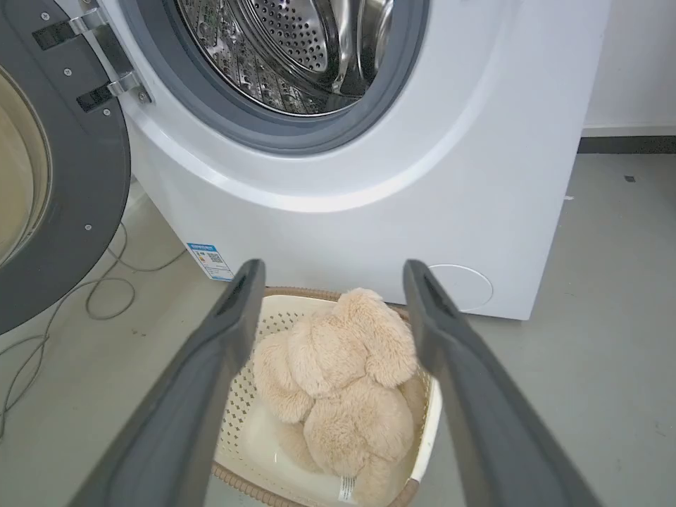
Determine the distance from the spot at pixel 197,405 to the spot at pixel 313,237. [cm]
about 46.9 centimeters
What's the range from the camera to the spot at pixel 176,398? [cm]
about 6.5 centimeters
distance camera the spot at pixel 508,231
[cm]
about 41.5 centimeters
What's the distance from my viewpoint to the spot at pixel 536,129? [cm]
about 32.1 centimeters
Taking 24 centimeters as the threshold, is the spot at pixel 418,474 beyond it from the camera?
yes
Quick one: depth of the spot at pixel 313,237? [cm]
about 53.1 centimeters
